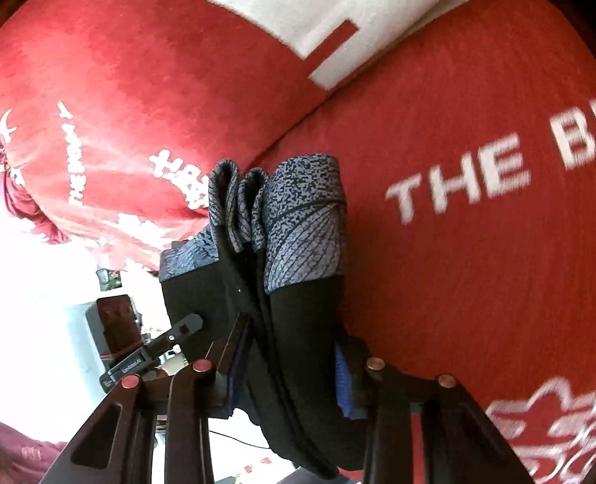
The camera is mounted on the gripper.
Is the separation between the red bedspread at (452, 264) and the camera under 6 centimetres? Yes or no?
no
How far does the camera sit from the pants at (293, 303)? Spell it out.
nine centimetres
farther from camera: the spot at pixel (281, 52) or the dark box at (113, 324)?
the dark box at (113, 324)
